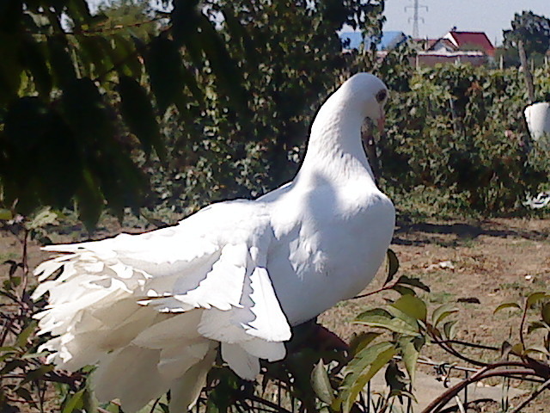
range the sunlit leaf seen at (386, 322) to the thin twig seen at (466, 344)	6.6 cm
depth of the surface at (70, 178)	102.0 cm
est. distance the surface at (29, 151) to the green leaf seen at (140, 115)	9.7 cm
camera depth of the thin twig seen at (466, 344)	96.5 cm
